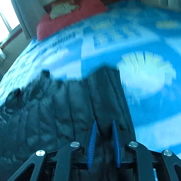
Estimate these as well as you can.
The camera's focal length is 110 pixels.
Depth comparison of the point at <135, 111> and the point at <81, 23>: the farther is the point at <81, 23>.
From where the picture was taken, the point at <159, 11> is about 19.0 inches away.
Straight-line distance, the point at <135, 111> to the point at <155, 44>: 8.6 inches.
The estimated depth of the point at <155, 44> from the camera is 10.2 inches.
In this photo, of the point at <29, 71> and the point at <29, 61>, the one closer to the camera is the point at <29, 71>.
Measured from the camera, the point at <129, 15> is 21.8 inches away.
